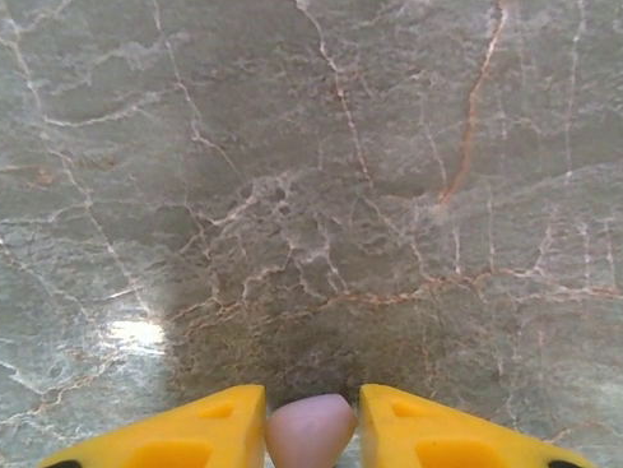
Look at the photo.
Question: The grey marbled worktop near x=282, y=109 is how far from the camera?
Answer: 8 centimetres

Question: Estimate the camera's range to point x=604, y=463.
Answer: 10 centimetres

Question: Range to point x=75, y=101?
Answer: 8 centimetres

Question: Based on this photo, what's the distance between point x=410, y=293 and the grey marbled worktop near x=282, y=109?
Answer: 4 centimetres

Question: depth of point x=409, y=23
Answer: 7 centimetres

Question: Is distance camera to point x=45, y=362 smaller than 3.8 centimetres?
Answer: nope

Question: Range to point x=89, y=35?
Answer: 7 centimetres

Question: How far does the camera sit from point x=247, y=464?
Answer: 7 centimetres

